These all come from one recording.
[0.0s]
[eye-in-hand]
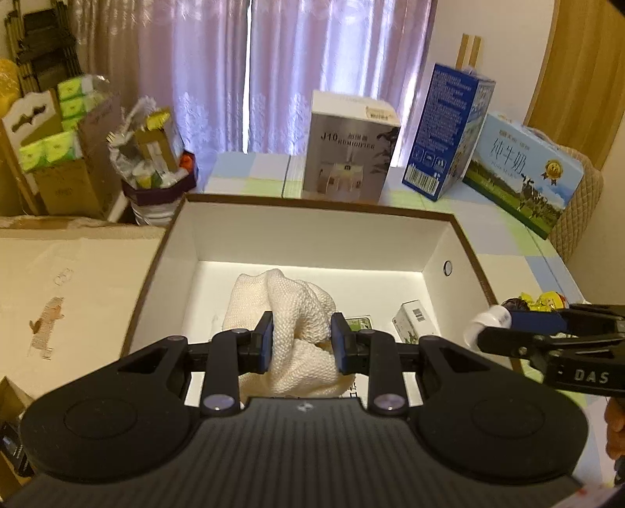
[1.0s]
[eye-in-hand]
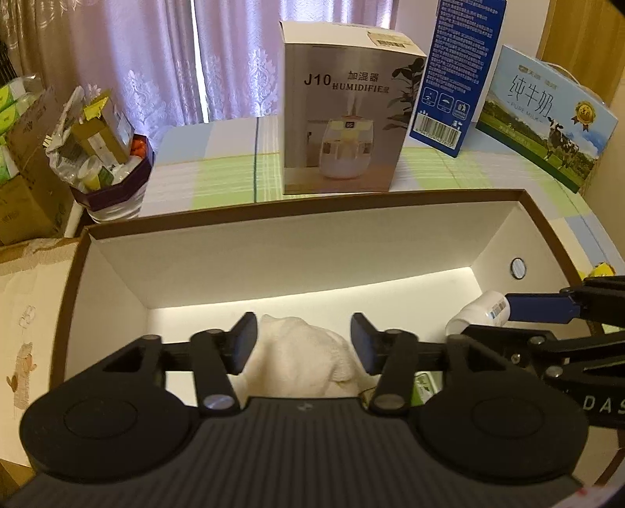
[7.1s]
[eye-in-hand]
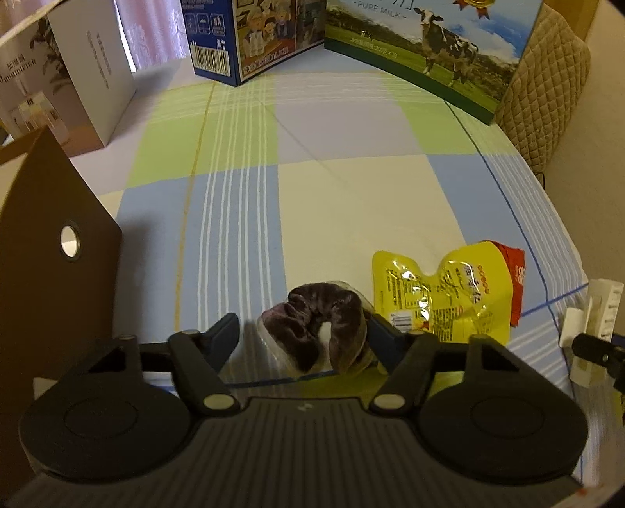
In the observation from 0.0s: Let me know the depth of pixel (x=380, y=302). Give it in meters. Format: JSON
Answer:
{"result_m": 0.379}
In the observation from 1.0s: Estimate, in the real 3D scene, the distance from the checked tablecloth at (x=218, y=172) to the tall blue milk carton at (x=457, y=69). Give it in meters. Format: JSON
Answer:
{"result_m": 0.369}
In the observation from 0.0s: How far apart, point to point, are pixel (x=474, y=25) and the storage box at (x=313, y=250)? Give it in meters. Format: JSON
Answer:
{"result_m": 1.045}
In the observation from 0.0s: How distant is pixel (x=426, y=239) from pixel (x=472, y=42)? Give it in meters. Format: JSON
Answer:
{"result_m": 0.895}
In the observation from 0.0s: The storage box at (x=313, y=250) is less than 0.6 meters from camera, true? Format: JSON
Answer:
{"result": true}
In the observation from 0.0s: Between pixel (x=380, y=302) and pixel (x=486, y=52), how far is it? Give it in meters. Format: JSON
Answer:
{"result_m": 0.924}
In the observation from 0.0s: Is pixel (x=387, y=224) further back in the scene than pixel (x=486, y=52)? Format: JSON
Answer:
{"result": false}
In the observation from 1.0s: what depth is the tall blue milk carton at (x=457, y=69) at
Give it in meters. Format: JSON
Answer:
{"result_m": 0.318}
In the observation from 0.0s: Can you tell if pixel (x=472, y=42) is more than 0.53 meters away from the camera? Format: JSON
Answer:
{"result": true}
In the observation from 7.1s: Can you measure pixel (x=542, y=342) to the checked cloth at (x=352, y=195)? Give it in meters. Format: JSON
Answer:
{"result_m": 0.205}
